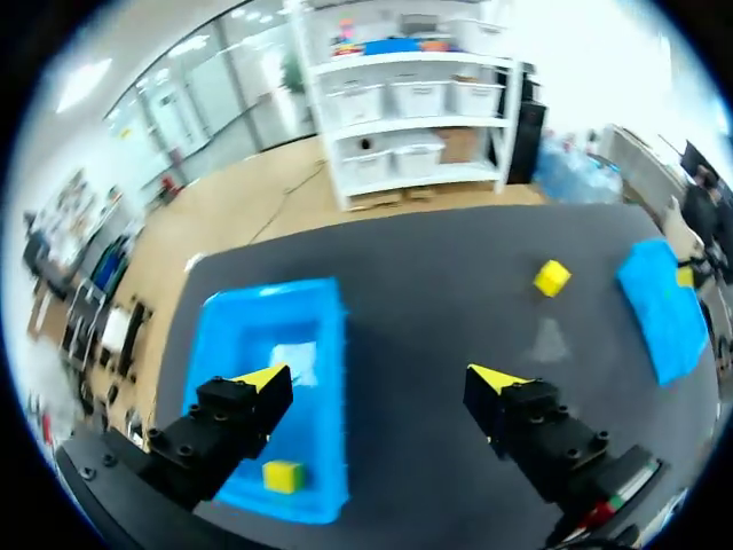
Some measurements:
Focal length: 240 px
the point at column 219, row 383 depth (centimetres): 7.4
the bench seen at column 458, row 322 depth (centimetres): 26.8
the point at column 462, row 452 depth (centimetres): 18.4
